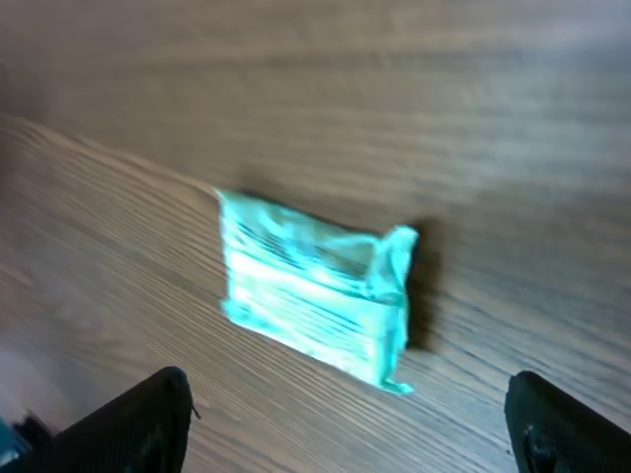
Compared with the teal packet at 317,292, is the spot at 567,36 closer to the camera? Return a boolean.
true
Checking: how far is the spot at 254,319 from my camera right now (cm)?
23.6
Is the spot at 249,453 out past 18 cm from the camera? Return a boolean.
true
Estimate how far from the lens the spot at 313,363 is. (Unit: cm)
25.1
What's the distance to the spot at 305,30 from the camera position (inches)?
8.0
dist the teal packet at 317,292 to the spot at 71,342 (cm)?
34.0
